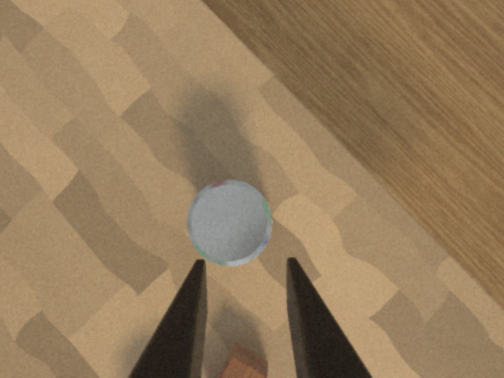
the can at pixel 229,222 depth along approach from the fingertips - 10.8in.
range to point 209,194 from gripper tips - 11.7in.
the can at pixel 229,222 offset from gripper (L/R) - 0.4in to the left.
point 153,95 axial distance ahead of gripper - 17.3in.
